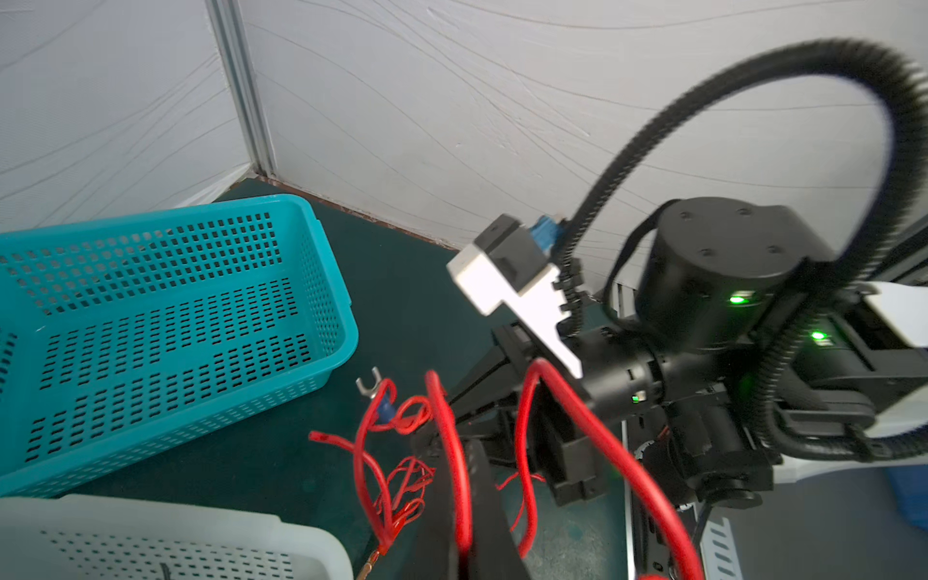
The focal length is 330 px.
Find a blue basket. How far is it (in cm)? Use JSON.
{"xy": [175, 319], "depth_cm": 41.5}
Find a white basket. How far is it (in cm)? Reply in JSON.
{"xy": [75, 536], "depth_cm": 21.7}
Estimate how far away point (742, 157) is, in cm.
42.5
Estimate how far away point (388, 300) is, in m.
0.50
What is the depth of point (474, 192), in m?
0.58
